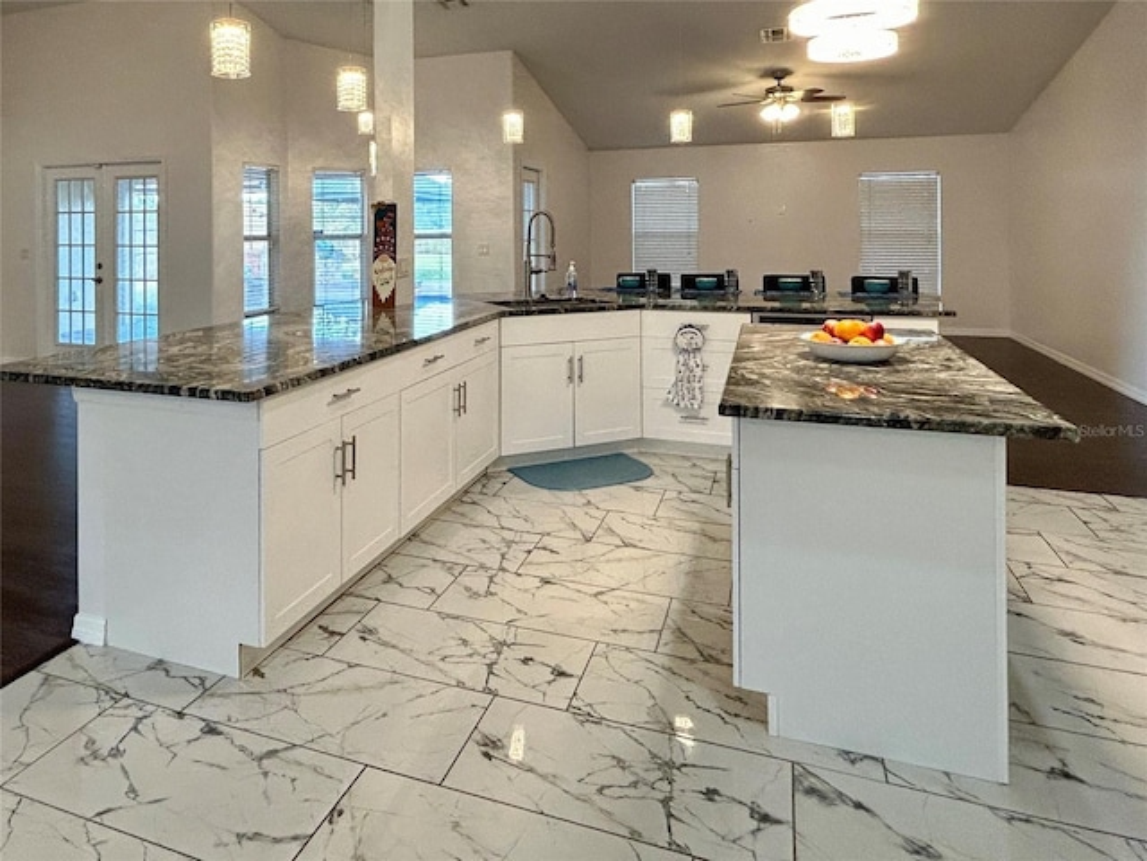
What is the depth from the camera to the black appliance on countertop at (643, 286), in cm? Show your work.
Edge pixels: (615, 283), (672, 285)
True size parallel to the image plane ≈ 37.1 cm
Size in the image = √((672 − 615)² + (285 − 283)²) = 57 px
Focal length ≈ 790 px
Distance from the camera = focal length × true size ÷ size in the image = 790 × 37.1 ÷ 57 = 514.2 cm
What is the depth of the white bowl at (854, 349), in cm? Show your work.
Edge pixels: (803, 344), (898, 349)
True size parallel to the image plane ≈ 27.9 cm
Size in the image = √((898 − 803)² + (349 − 344)²) = 95 px
Distance from the camera = focal length × true size ÷ size in the image = 790 × 27.9 ÷ 95 = 232.0 cm
